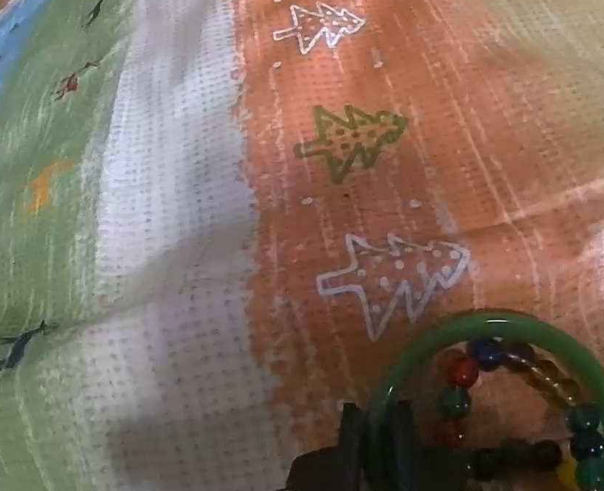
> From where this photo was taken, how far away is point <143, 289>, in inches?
5.7
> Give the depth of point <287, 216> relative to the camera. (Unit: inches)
6.0
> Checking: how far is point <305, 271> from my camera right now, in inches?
5.1
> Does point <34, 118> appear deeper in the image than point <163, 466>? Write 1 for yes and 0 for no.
1
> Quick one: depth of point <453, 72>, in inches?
6.4
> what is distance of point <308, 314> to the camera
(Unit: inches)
4.9
